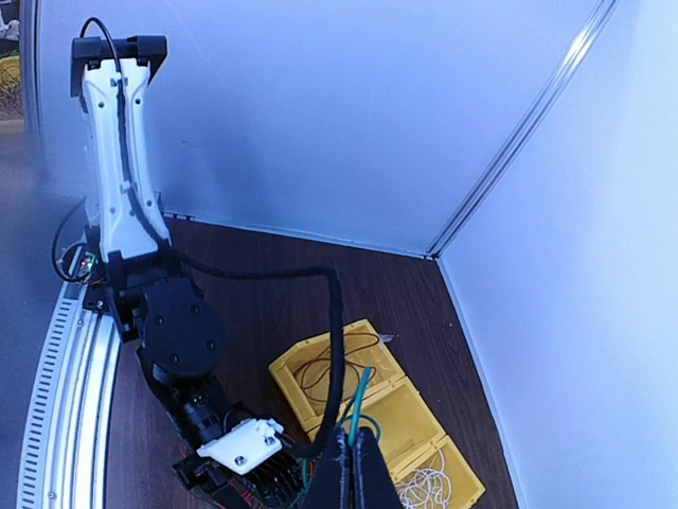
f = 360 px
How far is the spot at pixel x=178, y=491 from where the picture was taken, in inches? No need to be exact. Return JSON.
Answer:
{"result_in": 15}
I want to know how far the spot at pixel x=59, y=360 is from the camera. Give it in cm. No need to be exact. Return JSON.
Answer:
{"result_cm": 41}
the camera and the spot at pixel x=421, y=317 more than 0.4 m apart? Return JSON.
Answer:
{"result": true}
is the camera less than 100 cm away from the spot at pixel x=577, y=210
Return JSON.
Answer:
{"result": true}
